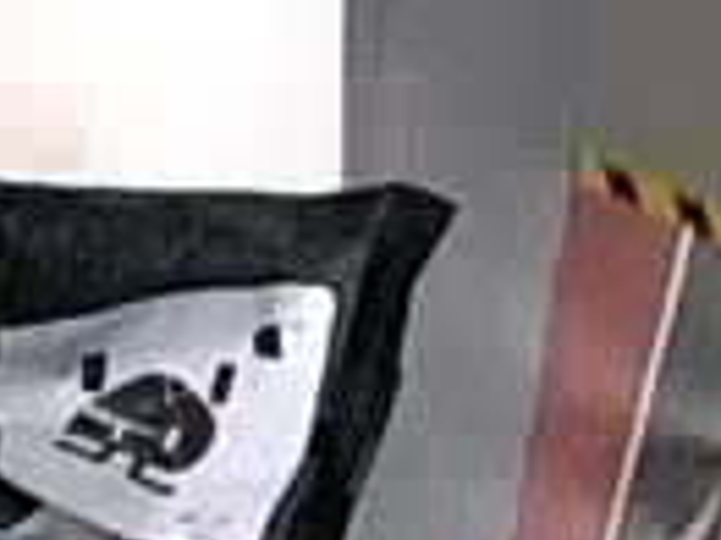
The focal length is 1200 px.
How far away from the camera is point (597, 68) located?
2.676 m

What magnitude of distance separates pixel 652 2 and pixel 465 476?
1.302 meters

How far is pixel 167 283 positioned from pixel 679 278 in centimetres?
391.1

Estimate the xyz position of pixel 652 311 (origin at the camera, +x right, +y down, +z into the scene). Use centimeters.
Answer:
(93.8, 13.8, 383.4)

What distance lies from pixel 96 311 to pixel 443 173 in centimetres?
219.4

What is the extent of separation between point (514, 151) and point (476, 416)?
0.776 metres

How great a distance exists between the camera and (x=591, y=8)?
258.2 centimetres

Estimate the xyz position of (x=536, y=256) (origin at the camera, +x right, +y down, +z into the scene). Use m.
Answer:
(0.425, -0.028, 2.889)

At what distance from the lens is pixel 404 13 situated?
6.655 ft

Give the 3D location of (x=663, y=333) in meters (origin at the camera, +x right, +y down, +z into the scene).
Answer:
(1.029, 0.221, 4.043)

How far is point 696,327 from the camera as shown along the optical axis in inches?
168.83

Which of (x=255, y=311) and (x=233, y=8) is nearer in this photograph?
(x=255, y=311)

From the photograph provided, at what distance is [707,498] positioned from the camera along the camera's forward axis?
5666 mm

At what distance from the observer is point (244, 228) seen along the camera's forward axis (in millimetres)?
183

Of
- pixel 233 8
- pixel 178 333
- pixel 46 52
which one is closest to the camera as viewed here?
pixel 178 333

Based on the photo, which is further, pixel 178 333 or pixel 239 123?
pixel 239 123

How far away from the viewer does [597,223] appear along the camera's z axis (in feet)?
10.301

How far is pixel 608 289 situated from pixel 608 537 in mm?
1507

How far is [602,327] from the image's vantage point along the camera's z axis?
3501 mm

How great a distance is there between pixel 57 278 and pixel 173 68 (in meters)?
0.329

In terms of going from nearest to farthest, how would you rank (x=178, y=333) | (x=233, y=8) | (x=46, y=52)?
(x=178, y=333)
(x=46, y=52)
(x=233, y=8)

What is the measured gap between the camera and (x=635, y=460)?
4.408 meters
